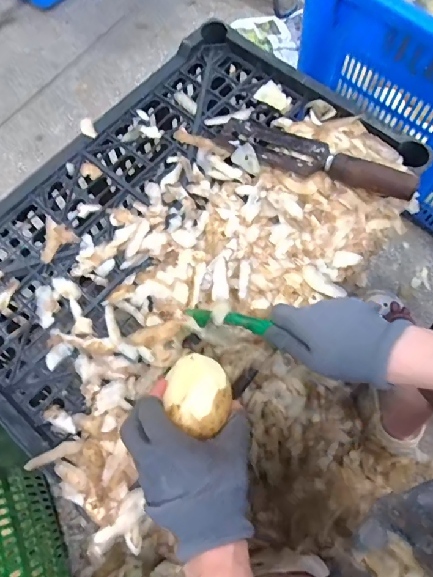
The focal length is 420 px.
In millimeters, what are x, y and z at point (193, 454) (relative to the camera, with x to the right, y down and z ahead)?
(-17, 126, 316)

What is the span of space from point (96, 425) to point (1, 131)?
2.513 ft

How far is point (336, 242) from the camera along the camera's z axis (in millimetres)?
471

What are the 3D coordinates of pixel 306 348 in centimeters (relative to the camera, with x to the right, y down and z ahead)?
(8.0, 5.3, 36.6)

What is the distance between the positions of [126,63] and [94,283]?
704 millimetres

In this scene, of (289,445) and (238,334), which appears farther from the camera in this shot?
(289,445)

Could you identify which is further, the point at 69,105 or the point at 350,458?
the point at 69,105

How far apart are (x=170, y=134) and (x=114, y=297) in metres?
0.232

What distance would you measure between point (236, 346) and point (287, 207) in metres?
0.178

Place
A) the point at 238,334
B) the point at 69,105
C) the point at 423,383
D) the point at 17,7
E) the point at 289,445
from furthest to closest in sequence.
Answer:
the point at 17,7
the point at 69,105
the point at 289,445
the point at 238,334
the point at 423,383

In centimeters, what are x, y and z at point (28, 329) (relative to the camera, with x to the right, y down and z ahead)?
(-21.1, 4.6, 46.5)

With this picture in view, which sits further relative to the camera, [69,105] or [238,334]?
[69,105]

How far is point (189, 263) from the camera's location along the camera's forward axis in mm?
469

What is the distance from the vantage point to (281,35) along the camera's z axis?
941 mm

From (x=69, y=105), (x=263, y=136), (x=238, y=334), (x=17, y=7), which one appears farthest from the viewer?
(x=17, y=7)

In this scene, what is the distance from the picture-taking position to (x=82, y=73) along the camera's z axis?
95.2 cm

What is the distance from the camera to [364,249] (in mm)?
474

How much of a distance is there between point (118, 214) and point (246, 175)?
0.541 feet

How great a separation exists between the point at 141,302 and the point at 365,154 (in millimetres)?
330

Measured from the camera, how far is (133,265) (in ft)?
1.574

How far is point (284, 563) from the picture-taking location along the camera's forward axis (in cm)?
55.9

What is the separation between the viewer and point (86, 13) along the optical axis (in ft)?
3.277

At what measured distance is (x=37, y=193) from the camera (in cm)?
52.5
